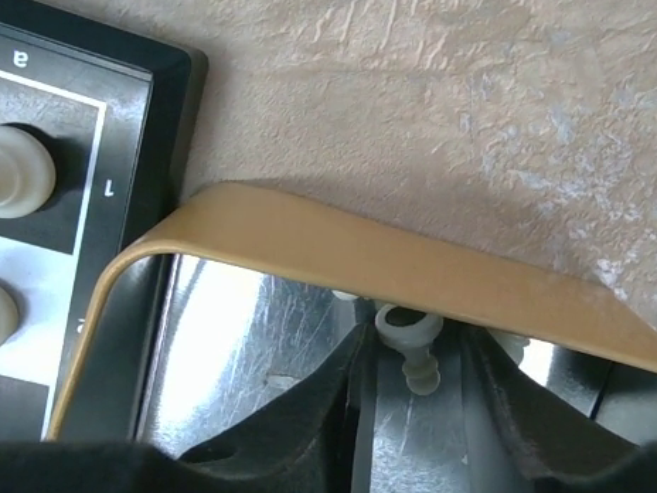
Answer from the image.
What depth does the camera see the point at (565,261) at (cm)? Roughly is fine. 15
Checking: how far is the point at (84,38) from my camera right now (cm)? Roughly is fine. 13
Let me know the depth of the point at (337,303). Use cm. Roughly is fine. 15
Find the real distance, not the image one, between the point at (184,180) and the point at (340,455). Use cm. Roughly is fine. 8
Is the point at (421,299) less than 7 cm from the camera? Nope.
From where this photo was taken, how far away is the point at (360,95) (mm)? 141
